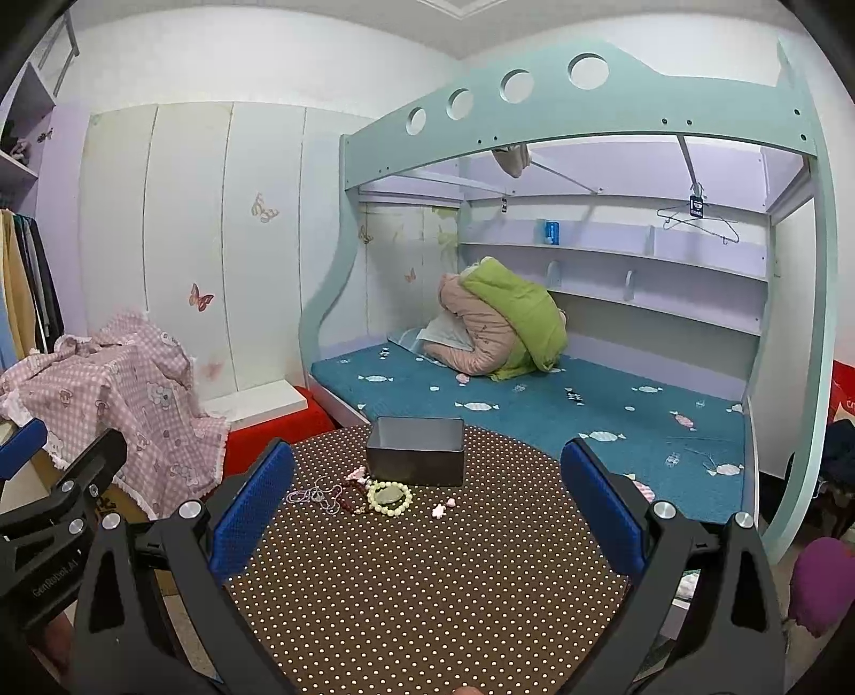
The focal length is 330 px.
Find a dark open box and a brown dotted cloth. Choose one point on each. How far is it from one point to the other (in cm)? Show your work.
Dark open box: at (416, 458), depth: about 45.3 cm
Brown dotted cloth: at (417, 588), depth: about 29.2 cm
Gap in the image plane: about 10.6 cm
Depth gap = 45.3 - 29.2 = 16.1 cm
Distance = sqrt(gap in the image plane^2 + depth gap^2) = sqrt(10.6^2 + 16.1^2) = 19.3 cm
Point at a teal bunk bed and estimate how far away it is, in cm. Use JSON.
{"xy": [535, 407], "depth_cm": 126.1}
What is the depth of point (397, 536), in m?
0.371
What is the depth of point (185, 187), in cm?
105.3
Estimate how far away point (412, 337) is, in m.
1.948
